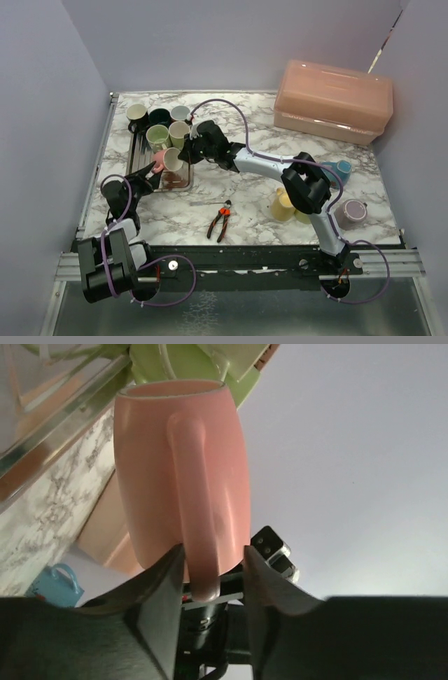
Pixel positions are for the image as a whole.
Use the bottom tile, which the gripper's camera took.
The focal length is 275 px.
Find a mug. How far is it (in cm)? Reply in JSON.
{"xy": [174, 470], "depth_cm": 12.7}
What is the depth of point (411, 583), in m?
0.819
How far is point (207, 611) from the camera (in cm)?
28.6
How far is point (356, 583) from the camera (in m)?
0.896
